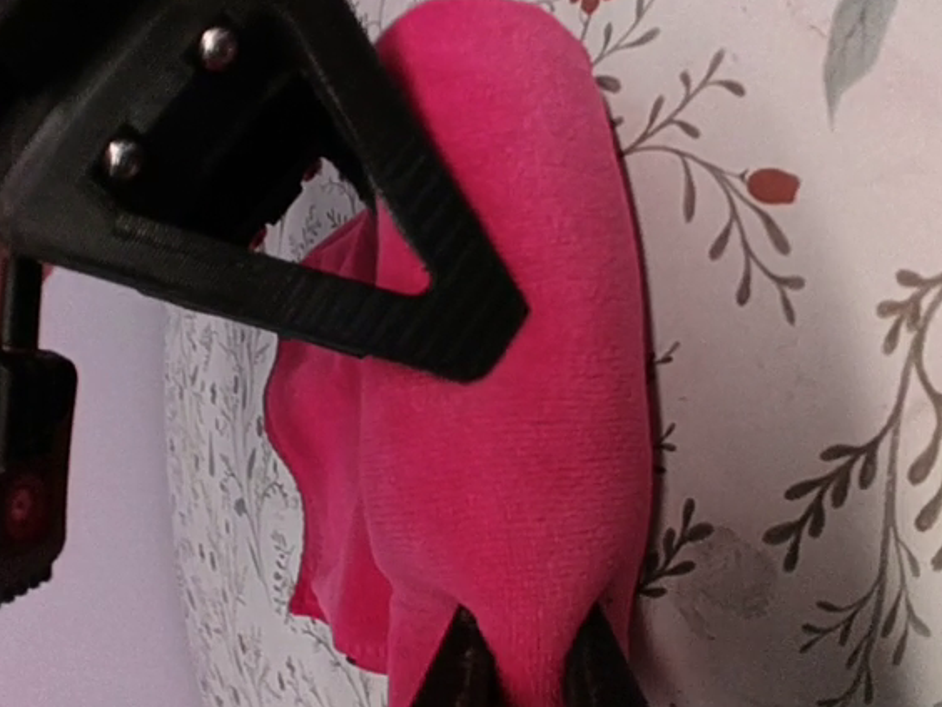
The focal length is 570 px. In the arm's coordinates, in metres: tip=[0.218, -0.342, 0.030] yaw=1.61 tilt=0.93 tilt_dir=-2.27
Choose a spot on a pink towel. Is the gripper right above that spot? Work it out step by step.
Pink towel: at (493, 497)
Going straight down, the gripper lands at: (618, 588)
Gap right in the picture ≈ 0.010 m (measured parallel to the ground, though from here the point appears left of the landing spot)
Gap up in the picture ≈ 0.027 m
Picture right, in the arm's axes = (cos(yaw), sin(yaw)) = (cos(1.61), sin(1.61)) = (-0.039, 0.999)
Picture up, in the arm's axes = (-sin(yaw), cos(yaw)) = (-0.999, -0.039)
Move = gap right × picture right + gap up × picture up = 0.010 × (-0.039, 0.999) + 0.027 × (-0.999, -0.039) = (-0.027, 0.009) m
New position = tip + move = (0.218, -0.342) + (-0.027, 0.009) = (0.191, -0.333) m
Distance to move = √((-0.027)² + 0.009²) = 0.028 m
Lined up (within 0.02 m)? 0.028 ≥ 0.02, so no
